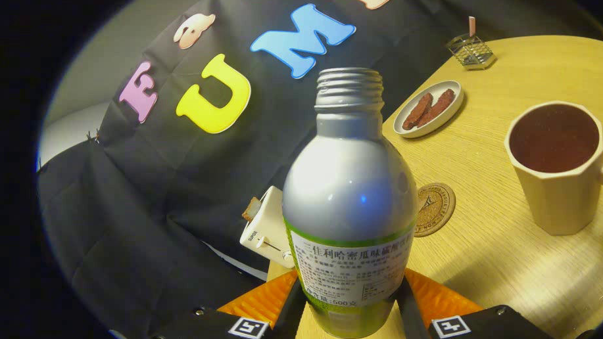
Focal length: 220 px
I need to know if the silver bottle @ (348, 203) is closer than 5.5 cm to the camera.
No
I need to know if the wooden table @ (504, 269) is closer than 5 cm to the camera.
No
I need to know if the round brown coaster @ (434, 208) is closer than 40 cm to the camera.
Yes
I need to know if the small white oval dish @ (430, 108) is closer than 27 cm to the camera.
No
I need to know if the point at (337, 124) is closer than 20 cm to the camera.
Yes
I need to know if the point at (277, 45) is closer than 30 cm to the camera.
No
